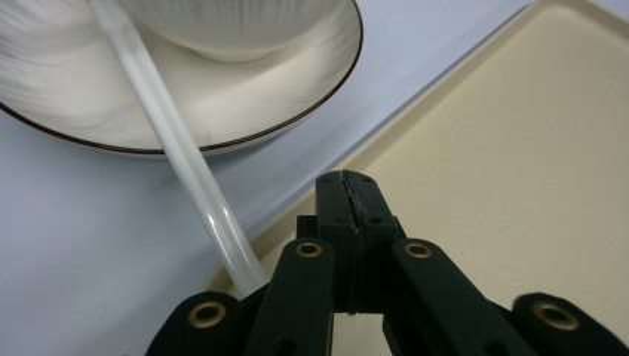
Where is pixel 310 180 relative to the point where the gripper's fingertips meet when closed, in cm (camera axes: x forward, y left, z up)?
(4.4, 1.1, 0.6)

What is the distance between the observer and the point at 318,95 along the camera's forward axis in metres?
0.16

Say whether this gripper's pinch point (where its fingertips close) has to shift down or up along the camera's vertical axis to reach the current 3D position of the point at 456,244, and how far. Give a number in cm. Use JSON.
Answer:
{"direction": "down", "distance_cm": 2.4}

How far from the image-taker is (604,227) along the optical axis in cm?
16.9

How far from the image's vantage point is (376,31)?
23.2 centimetres

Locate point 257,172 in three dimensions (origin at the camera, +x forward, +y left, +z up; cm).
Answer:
(15.7, 2.8, 0.3)

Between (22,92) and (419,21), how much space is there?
24.6 centimetres

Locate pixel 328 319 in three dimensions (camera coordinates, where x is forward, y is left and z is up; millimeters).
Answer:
(52, -2, -23)

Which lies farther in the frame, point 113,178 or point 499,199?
point 499,199

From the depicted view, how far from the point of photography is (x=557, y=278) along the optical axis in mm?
151

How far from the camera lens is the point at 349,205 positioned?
0.282 feet

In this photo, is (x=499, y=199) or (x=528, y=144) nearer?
(x=499, y=199)

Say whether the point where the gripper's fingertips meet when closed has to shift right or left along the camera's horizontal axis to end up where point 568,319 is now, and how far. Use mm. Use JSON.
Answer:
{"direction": "right", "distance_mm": 34}

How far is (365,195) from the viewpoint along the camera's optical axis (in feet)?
0.30

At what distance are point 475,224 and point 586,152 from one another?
0.335 feet

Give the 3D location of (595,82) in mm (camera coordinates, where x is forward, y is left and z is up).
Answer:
(232, -204, 70)

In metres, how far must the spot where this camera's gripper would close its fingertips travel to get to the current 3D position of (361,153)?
0.05

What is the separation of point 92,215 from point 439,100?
0.19 meters

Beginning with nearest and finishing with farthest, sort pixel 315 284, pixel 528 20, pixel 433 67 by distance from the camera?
pixel 315 284 → pixel 433 67 → pixel 528 20

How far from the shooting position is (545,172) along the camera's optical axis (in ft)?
0.60

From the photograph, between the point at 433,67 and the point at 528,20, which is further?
the point at 528,20

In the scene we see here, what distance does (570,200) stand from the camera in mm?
175

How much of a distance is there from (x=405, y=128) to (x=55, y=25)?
0.19 m

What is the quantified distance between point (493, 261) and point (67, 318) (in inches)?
7.03

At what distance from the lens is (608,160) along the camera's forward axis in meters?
0.19

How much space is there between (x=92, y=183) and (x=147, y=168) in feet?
0.07

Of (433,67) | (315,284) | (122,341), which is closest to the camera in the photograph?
(315,284)
